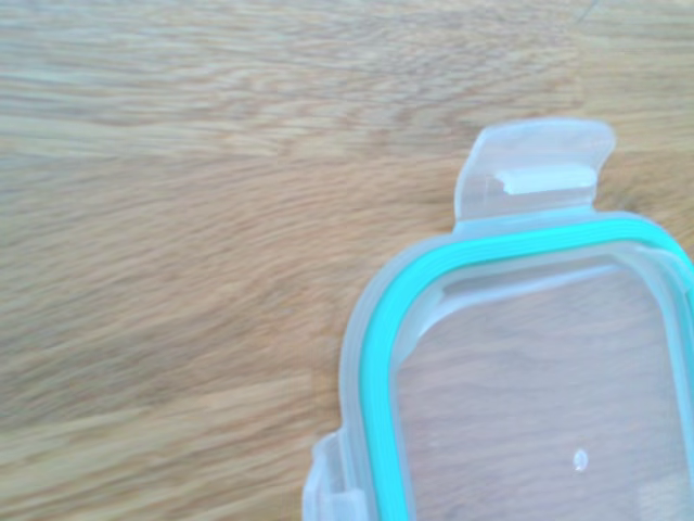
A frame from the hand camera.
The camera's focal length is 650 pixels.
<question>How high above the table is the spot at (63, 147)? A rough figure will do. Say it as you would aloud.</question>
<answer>zero inches</answer>
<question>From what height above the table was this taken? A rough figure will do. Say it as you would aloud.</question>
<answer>five inches</answer>
